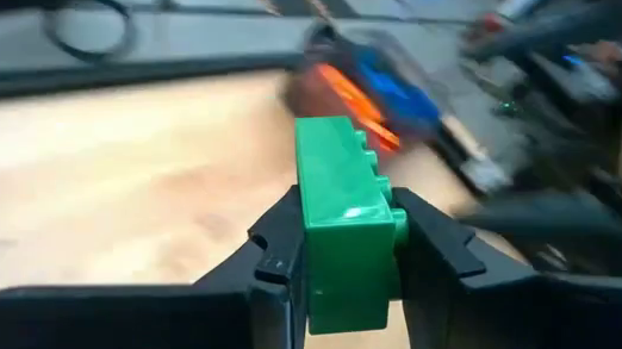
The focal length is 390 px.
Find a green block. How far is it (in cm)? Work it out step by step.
Location: (339, 224)
Endpoints: (304, 226), (397, 219)
Apparent size = √((397 - 304)² + (226 - 219)²) = 93 px
Actual size ≈ 2.0 cm
Distance = focal length × actual size / apparent size = 390 × 2.0 / 93 = 8.4 cm
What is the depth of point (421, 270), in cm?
6.5
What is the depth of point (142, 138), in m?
0.38
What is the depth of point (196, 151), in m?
0.41
